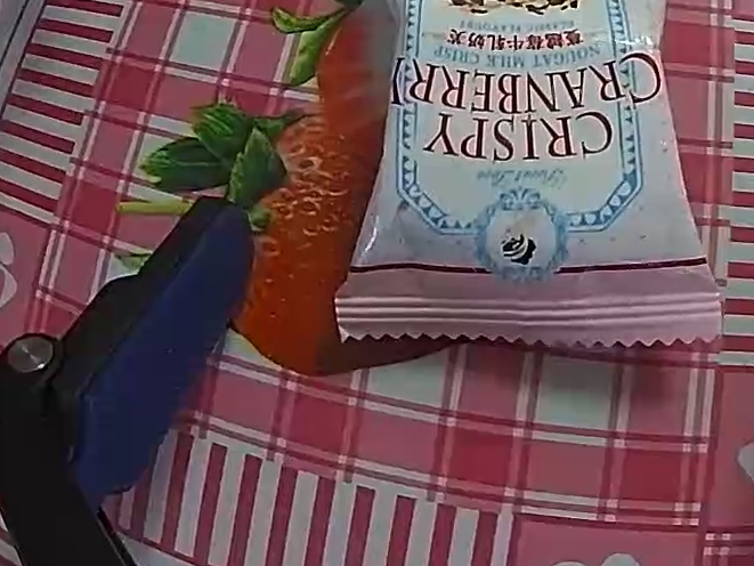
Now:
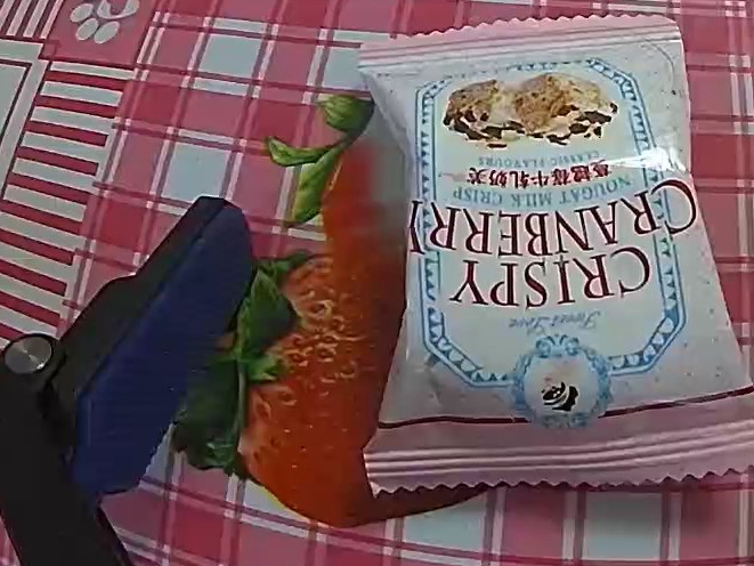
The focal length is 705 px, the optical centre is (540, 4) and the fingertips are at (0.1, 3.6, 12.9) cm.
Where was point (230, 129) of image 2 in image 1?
out of view
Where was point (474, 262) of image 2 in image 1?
[448, 115]
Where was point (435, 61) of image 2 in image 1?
out of view
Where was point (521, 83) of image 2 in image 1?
out of view
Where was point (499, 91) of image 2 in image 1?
out of view
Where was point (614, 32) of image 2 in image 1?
out of view
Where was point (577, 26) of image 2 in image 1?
out of view
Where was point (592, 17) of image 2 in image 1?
out of view
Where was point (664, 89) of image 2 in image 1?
out of view
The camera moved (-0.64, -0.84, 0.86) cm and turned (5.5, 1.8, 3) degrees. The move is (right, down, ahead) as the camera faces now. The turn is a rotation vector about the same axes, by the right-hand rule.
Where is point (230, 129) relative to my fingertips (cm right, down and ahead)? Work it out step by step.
In image 1: out of view, so can't triangulate
Depth by eye ≈ 12.1 cm
Right of the camera ≈ -5.8 cm
Down from the camera ≈ 2.3 cm
Offset = (right, down, depth) - fingertips = (-5.8, 2.3, 12.1) - (0.1, 3.6, 12.9) = (-5.9, -1.3, -0.8) cm
Between the fingers? no
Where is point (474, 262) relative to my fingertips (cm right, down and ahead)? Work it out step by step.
In image 1: (448, 115)
Lens distortion: too large to triangulate
Depth by eye ≈ 9.0 cm
Right of the camera ≈ -0.9 cm
Down from the camera ≈ 3.5 cm
Offset = (right, down, depth) - fingertips = (-0.9, 3.5, 9.0) - (0.1, 3.6, 12.9) = (-1.0, -0.1, -3.9) cm
Between the fingers? maybe
